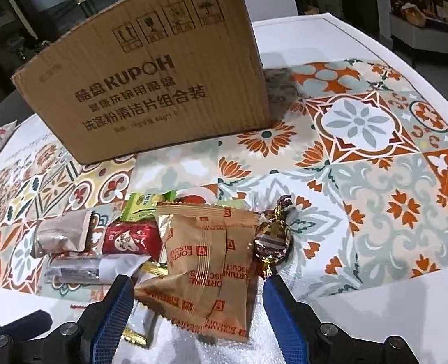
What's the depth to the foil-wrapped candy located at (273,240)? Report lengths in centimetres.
about 14.3 cm
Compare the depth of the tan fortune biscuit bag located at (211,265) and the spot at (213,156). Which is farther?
the spot at (213,156)
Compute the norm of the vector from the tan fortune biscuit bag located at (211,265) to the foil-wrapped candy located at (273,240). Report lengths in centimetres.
about 4.0 cm
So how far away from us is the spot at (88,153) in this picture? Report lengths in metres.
about 0.266 m
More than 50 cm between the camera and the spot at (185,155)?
no
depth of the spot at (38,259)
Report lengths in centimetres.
about 20.7 cm
